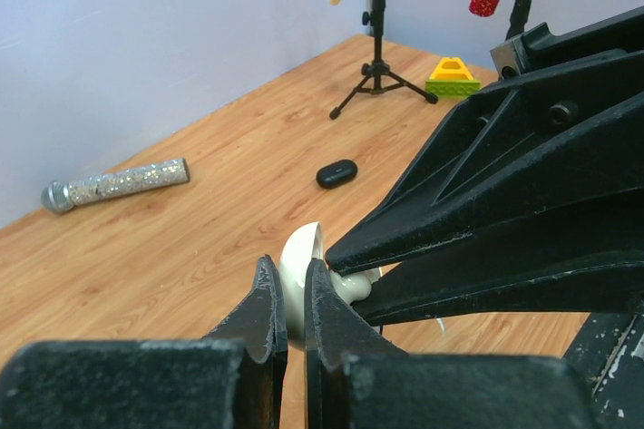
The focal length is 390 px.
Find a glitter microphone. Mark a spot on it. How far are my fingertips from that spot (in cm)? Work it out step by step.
Where the fingertips would meet: pixel (297, 267), depth ≈ 14.9 cm
Glitter microphone: pixel (65, 195), depth ≈ 61.3 cm
Forward = object depth − fingertip depth = 61.3 − 14.9 = 46.4 cm
Right of the fingertips ≈ -36.9 cm
Down from the fingertips ≈ -5.8 cm
Total distance = √(forward² + right² + down²) = √(46.4² + (-36.9)² + (-5.8)²) = 59.6 cm
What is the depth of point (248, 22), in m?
0.762
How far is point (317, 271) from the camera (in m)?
0.124
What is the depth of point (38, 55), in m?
0.556
